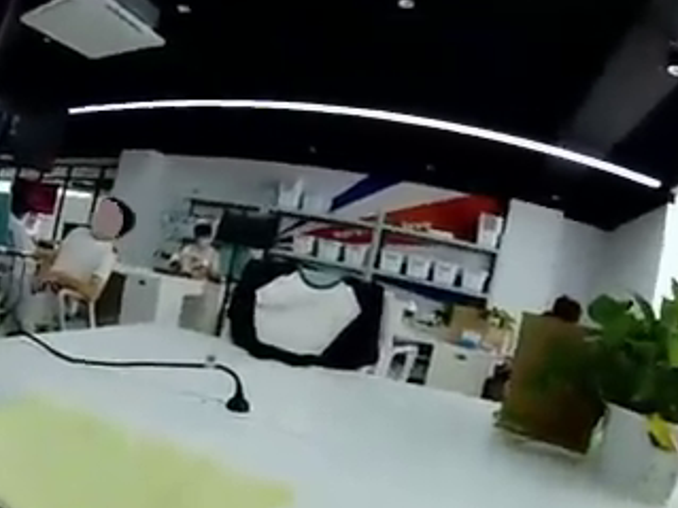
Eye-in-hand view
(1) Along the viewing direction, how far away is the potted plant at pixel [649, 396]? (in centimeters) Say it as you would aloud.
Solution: fifty-five centimetres
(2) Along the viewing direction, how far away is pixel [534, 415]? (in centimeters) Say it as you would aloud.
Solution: eighty-one centimetres
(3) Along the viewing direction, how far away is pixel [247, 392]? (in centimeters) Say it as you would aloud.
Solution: seventy-seven centimetres
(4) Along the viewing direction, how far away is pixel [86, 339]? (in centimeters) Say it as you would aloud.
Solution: eighty-nine centimetres
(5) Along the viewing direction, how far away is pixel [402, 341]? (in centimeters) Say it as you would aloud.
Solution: three hundred six centimetres
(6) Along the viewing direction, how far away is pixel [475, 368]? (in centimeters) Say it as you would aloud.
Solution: two hundred eighty-five centimetres
